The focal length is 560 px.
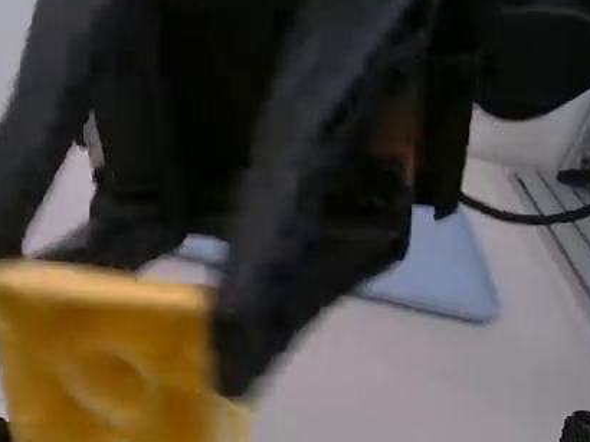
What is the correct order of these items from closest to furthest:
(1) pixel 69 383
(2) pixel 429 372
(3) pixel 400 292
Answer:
(1) pixel 69 383
(2) pixel 429 372
(3) pixel 400 292

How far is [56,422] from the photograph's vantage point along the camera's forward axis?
78mm

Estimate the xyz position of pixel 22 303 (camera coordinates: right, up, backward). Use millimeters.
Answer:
(-35, -11, -71)

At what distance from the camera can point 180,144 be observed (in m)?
0.137

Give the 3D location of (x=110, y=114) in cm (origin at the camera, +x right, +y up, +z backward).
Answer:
(-4.0, 2.3, -12.2)

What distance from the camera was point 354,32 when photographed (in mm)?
94

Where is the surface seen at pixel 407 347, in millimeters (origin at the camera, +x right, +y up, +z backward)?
(99, -112, -493)

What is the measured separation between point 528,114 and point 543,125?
0.742 meters

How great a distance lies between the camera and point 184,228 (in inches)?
5.60

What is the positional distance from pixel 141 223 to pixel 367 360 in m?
0.373

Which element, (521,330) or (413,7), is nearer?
(413,7)

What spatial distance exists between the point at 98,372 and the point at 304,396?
1.190 feet

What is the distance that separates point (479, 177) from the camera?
86.4 cm

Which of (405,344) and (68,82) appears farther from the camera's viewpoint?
(405,344)

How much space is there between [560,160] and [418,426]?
63.6 cm

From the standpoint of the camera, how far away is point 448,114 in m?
0.142

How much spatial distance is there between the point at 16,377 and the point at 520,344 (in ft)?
1.737

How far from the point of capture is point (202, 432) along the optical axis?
75mm

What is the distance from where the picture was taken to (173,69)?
13.0 cm

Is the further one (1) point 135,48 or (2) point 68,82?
(1) point 135,48

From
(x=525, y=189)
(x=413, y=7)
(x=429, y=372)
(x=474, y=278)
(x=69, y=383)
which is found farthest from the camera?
(x=525, y=189)

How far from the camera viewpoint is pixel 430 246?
2.109ft

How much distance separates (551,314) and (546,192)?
0.317 meters
